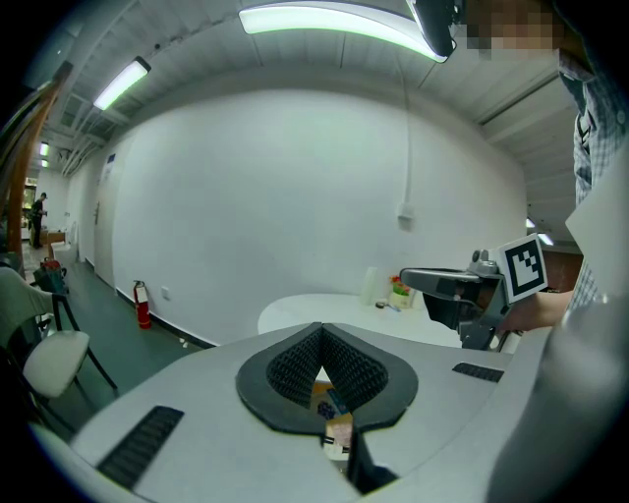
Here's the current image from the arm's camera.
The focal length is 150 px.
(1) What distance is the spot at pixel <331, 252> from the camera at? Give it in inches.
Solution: Maybe 35.1 inches.
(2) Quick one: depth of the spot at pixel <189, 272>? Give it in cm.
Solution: 91.2 centimetres.
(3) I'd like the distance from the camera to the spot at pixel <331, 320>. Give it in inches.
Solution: That's 22.8 inches.
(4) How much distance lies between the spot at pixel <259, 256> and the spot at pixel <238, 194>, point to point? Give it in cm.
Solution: ~44.0 centimetres
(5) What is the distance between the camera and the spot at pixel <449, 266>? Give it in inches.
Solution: 35.3 inches, roughly.
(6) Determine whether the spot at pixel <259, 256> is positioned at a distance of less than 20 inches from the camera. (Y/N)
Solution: N.
